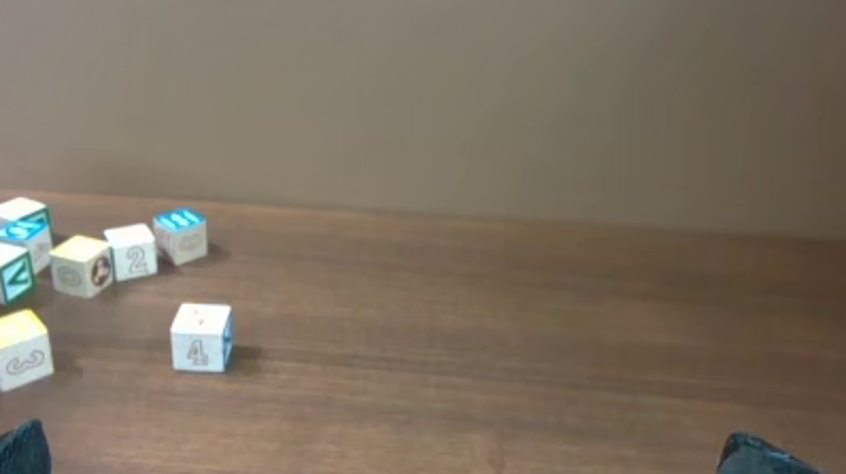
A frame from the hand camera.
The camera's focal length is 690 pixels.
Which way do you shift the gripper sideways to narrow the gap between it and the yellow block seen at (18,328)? left
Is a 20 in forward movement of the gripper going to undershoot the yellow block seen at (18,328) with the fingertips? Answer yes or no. no
